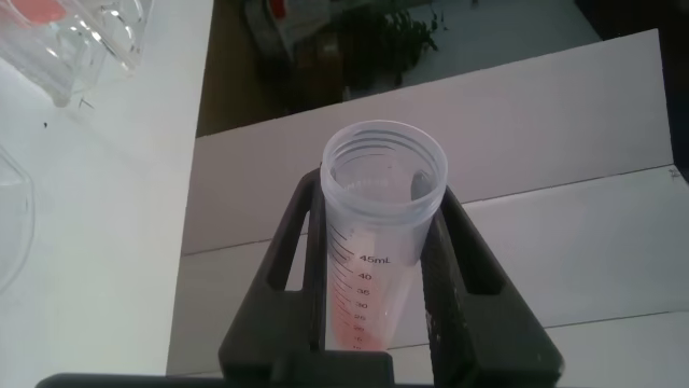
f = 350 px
Tell me how far into the scene the surface at (370, 87) sits, measured from the camera. Give it in centimeters. 354
Tell me how far into the scene the surface at (388, 40) sits, measured from the camera. Give it in centimeters. 346
Tell me how far into the scene the surface at (637, 148) sits, measured from the camera. Give it in centimeters. 107
Tell me how far into the scene the surface at (17, 312) sits, measured from the camera. Give it in centimeters. 21
